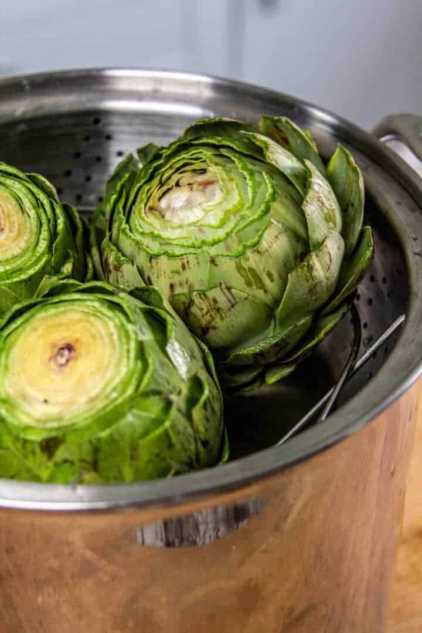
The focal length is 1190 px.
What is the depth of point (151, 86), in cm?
53.6
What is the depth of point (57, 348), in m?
0.41
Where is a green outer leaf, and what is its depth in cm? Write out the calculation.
Location: (348, 194)
Opposite edges: (340, 145), (350, 254)
Span in the image = sqrt((350 - 340)^2 + (254 - 145)^2) = 109 px
True span: about 4.3 cm
Distance from the camera = focal length * true span / span in the image = 1190 * 4.3 / 109 = 46.9 cm
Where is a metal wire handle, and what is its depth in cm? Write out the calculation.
Location: (345, 373)
Opposite edges: (277, 446), (401, 315)
Span in the image = sqrt((401 - 277)^2 + (446 - 315)^2) = 180 px
True span: about 6.8 cm
Distance from the camera = focal length * true span / span in the image = 1190 * 6.8 / 180 = 45.0 cm
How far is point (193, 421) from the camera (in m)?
0.40
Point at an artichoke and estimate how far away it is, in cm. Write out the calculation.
Location: (241, 239)
Opposite edges: (119, 165), (349, 304)
Span in the image = sqrt((349 - 119)^2 + (304 - 165)^2) = 269 px
True span: about 10.1 cm
Distance from the camera = focal length * true span / span in the image = 1190 * 10.1 / 269 = 44.7 cm
